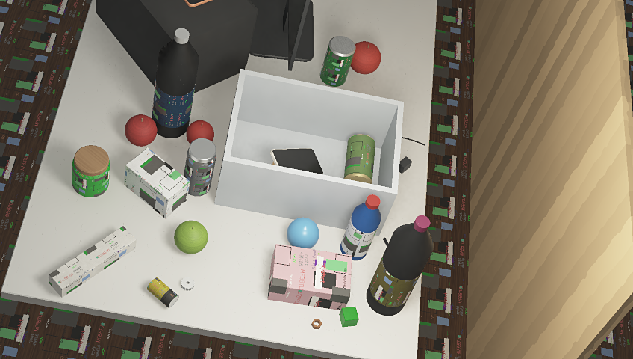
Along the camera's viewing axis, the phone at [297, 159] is 2.57 m out.
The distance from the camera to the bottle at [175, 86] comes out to 2.45 m.
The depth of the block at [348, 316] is 2.38 m.
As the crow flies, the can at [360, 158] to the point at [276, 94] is 0.24 m.
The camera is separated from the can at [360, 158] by 2.58 m.
